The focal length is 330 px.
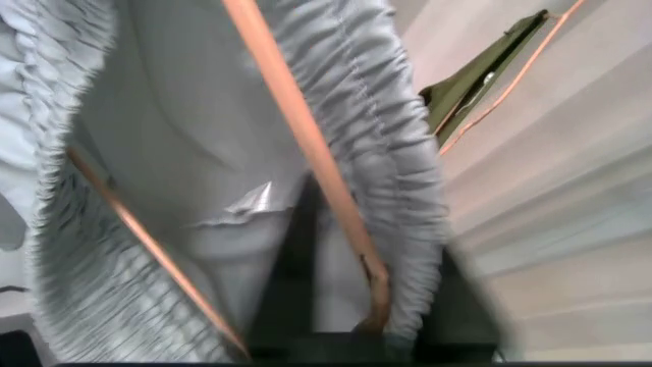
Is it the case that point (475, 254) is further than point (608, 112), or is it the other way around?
point (475, 254)

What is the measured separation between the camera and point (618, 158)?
809 millimetres

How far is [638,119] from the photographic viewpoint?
76.8 centimetres

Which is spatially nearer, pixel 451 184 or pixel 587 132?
pixel 587 132

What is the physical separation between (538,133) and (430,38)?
0.484 metres

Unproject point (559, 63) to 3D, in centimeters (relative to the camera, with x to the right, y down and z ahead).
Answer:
(64.3, -32.3, 86.6)

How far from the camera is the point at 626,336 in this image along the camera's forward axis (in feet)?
3.048

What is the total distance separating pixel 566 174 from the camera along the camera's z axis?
2.993 ft

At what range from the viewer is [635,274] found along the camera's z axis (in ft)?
2.833

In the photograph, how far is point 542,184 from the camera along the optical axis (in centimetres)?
96.5

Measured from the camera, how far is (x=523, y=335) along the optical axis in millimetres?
1186

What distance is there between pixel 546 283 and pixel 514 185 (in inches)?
13.65

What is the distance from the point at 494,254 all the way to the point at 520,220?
16.8 cm

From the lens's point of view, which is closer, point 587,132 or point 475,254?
point 587,132

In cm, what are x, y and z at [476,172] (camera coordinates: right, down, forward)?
(54.2, -3.9, 114.1)

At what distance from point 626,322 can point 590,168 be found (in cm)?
46.7

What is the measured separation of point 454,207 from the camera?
4.046 feet

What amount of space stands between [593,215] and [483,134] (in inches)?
15.22

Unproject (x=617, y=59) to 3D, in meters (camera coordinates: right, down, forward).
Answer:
(0.713, -0.298, 0.769)

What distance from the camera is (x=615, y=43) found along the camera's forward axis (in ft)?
2.516

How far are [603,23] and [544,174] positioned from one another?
406 millimetres
